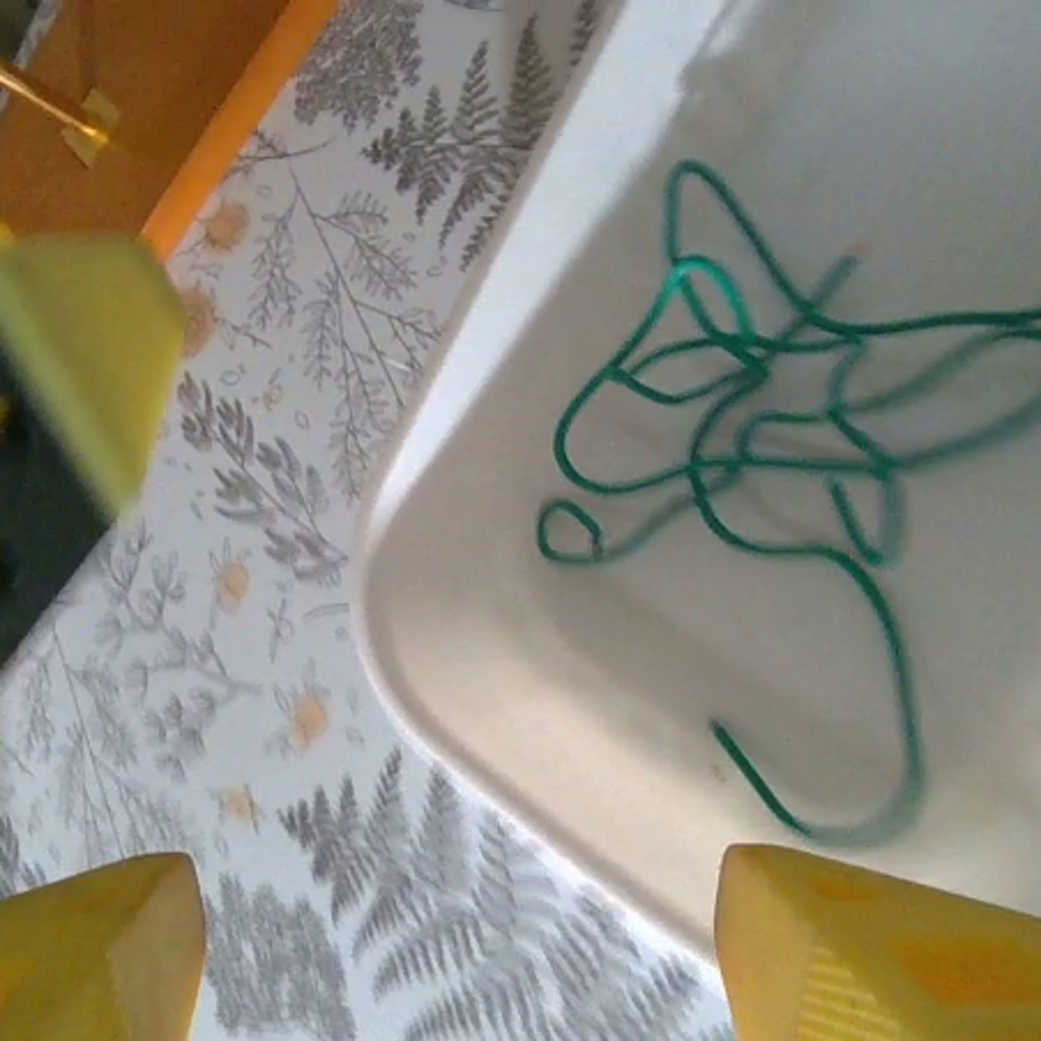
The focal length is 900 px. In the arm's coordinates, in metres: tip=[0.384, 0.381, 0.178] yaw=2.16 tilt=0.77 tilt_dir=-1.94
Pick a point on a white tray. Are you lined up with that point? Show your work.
White tray: at (977, 143)
Going straight down, the gripper lands at: (754, 774)
Gap right in the picture: about 0.065 m
Gap up in the picture: about 0.151 m
Picture right, in the arm's axes = (cos(yaw), sin(yaw)) = (cos(2.16), sin(2.16)) = (-0.556, 0.831)
Picture up, in the arm's axes = (-sin(yaw), cos(yaw)) = (-0.831, -0.556)
Move = gap right * picture right + gap up * picture up = 0.065 * (-0.556, 0.831) + 0.151 * (-0.831, -0.556) = (-0.162, -0.030) m
Target = tip + move = (0.384, 0.381) + (-0.162, -0.030) = (0.222, 0.351) m
Length of the move = sqrt((-0.162)^2 + (-0.030)^2) = 0.165 m
Lined up (within 0.02 m)? 0.165 >= 0.02, so no
